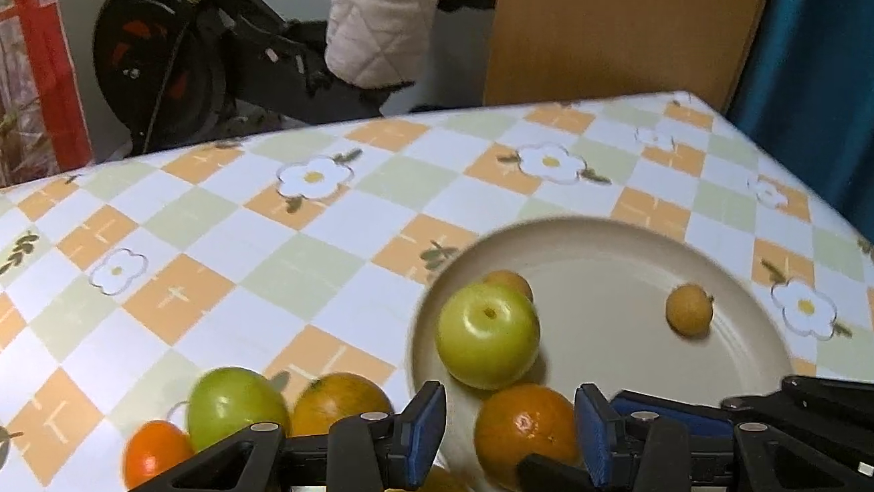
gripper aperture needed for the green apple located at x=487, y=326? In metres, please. It's about 0.043 m across.
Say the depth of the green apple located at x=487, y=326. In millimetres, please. Roughly 203 mm.
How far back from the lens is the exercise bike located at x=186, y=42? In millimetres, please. About 832 mm.
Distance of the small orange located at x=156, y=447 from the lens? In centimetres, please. 15.0 cm, roughly.
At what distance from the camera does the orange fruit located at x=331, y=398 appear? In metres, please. I'd say 0.175 m.
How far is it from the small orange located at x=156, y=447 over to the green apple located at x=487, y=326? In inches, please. 5.7 in or so.
